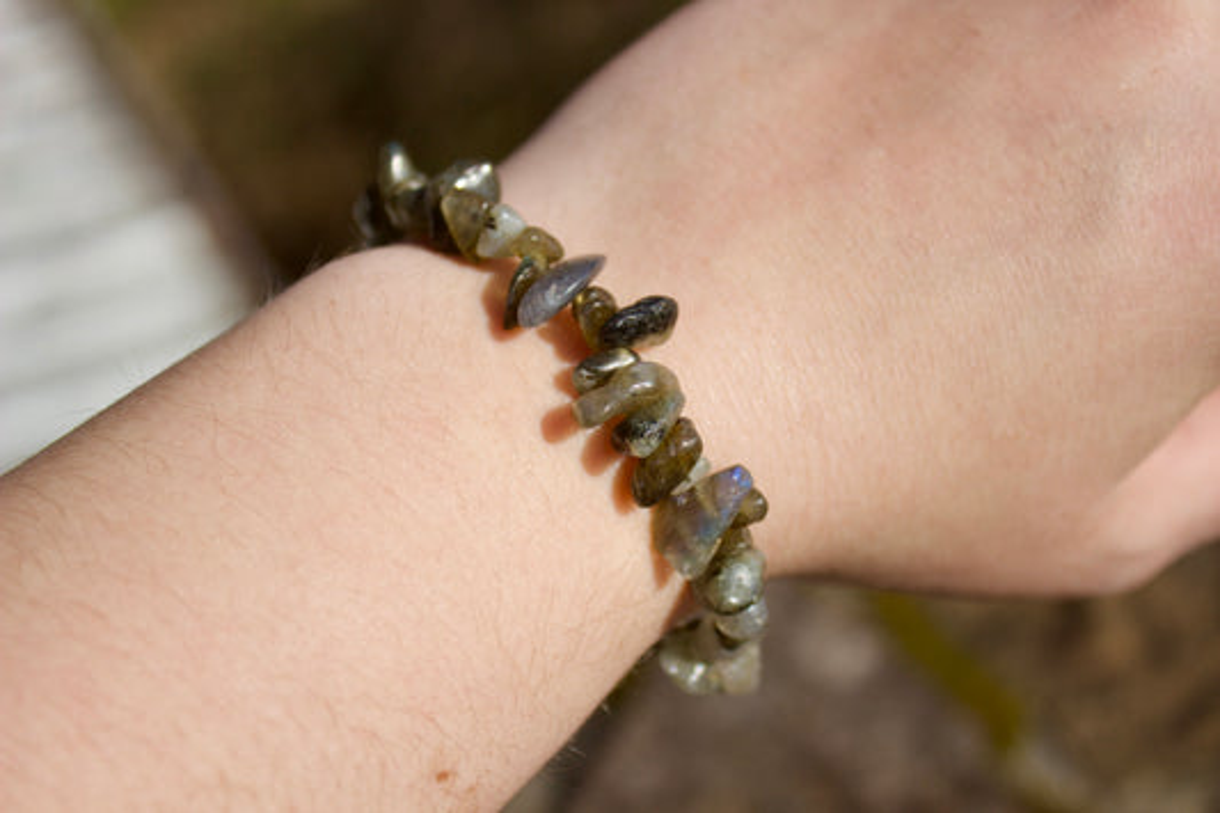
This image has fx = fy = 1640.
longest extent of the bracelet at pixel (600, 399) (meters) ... 0.063
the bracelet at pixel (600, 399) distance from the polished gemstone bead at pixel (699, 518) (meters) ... 0.015
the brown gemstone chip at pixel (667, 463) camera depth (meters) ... 0.158
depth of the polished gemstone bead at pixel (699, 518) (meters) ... 0.158
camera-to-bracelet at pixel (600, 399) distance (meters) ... 0.156
